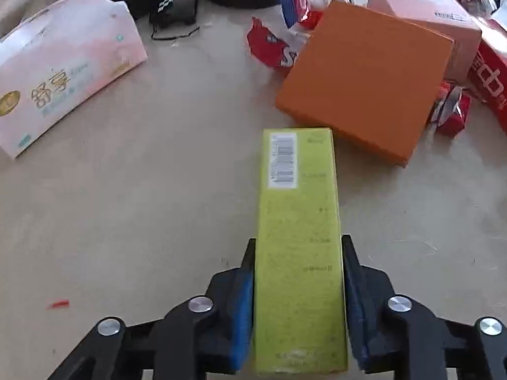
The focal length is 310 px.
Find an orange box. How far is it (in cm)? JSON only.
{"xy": [364, 82], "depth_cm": 13.2}
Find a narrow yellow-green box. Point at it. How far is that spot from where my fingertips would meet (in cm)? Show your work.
Where the fingertips would meet: at (297, 255), depth ≈ 13.1 cm
Narrow yellow-green box: at (299, 250), depth ≈ 9.9 cm
Forward = object depth − fingertip depth = 9.9 − 13.1 = -3.2 cm
Right of the fingertips ≈ 0.1 cm
Down from the fingertips ≈ -1.0 cm
Total distance = √(forward² + right² + down²) = √((-3.2)² + 0.1² + (-1.0)²) = 3.4 cm
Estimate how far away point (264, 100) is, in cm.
17.7
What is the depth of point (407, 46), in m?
0.128
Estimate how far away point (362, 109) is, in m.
0.131
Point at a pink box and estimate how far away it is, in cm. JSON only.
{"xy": [423, 13], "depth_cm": 15.4}
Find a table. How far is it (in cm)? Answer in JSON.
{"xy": [126, 226], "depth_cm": 13.2}
